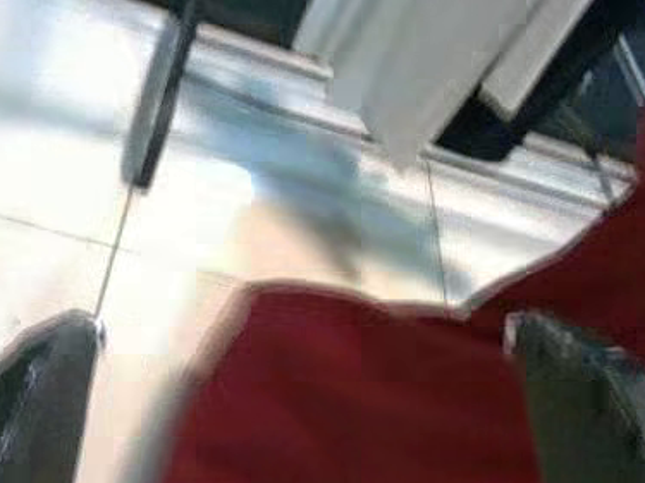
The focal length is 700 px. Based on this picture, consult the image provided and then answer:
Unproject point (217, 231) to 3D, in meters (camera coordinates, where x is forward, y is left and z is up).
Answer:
(1.056, 0.162, 0.016)

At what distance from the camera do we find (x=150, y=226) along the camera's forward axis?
101.1 cm

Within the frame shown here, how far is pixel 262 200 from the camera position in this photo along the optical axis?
113.8 centimetres

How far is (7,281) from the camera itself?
2.831 feet

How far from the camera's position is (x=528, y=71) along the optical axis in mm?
1129

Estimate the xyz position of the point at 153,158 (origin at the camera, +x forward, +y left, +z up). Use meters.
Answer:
(1.072, 0.265, 0.129)

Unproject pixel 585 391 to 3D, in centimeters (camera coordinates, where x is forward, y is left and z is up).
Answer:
(9.3, -3.3, -1.9)

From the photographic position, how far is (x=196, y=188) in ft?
3.593

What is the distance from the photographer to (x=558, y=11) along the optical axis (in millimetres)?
1068

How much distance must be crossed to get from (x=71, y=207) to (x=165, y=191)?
0.498 feet

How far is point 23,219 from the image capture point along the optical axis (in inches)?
36.43

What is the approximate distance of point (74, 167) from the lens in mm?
1018

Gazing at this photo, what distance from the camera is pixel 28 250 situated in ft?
2.958
